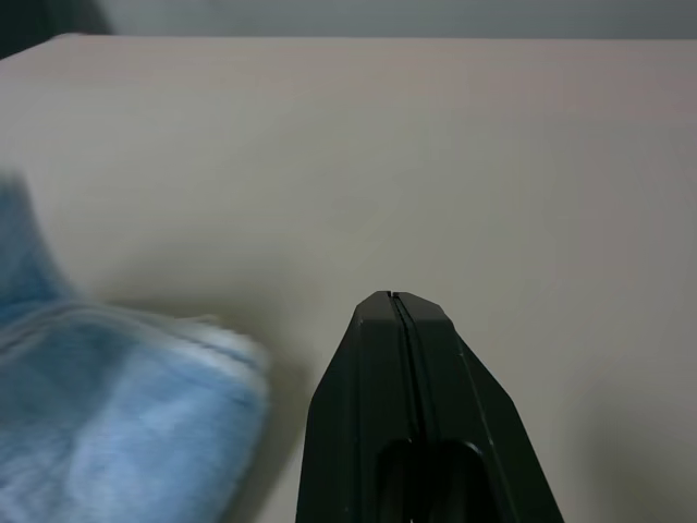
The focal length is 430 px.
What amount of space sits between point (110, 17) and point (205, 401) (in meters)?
1.047

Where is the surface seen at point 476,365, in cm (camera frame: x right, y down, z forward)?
(2.1, 1.7, 6.9)

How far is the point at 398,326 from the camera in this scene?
0.074m

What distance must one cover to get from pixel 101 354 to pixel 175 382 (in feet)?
0.140

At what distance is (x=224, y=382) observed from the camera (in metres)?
0.161

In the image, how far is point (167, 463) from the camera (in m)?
0.150

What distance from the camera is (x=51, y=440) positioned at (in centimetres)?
16.3

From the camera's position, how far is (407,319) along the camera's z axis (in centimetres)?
7.7

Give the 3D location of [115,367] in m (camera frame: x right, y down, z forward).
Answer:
(-0.095, 0.045, 0.179)

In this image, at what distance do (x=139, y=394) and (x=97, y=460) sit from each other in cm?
2.6

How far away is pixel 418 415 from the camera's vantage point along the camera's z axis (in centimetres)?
6.1

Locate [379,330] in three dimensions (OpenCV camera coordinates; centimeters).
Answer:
(0.6, 1.2, 7.3)

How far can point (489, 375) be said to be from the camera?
6.8 centimetres

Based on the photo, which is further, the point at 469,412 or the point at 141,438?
the point at 141,438

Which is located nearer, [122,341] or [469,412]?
[469,412]

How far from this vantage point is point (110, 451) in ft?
0.514

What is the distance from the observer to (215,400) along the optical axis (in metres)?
0.159

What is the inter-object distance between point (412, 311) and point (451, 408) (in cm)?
2.2

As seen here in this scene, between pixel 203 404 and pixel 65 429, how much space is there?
0.058m
